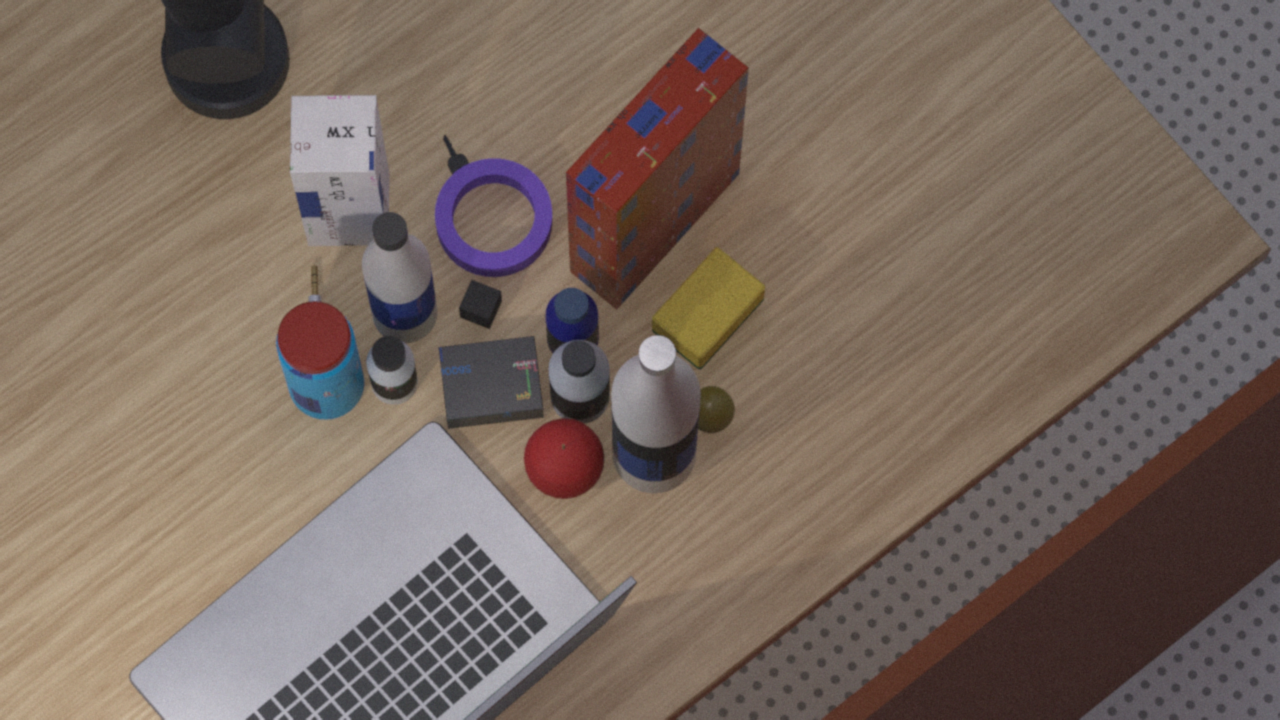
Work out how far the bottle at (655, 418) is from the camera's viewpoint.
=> 10.1 ft
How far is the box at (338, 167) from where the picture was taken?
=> 10.4 ft
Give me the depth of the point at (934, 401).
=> 10.8 ft
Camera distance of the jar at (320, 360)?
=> 10.4 ft
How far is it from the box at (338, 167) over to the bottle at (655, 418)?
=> 1.2 ft
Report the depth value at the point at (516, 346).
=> 10.8 ft
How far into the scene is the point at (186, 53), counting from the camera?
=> 10.7 ft
